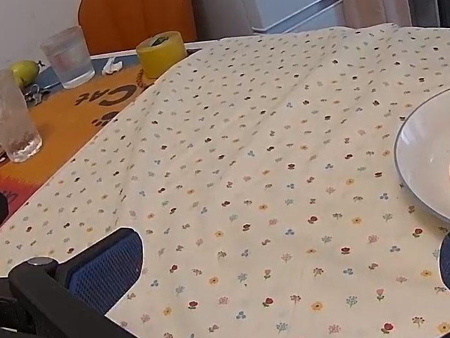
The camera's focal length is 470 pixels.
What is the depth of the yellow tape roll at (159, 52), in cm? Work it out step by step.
Physical span ≈ 7.8 cm
Opposite edges: (140, 63), (184, 45)
Span in the image = √((184 - 140)² + (63 - 45)²) = 48 px
Distance from the camera = focal length × physical span / span in the image = 470 × 7.8 / 48 = 76.4 cm
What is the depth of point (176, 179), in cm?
47.3
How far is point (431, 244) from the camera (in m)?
0.32
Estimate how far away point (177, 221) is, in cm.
41.3
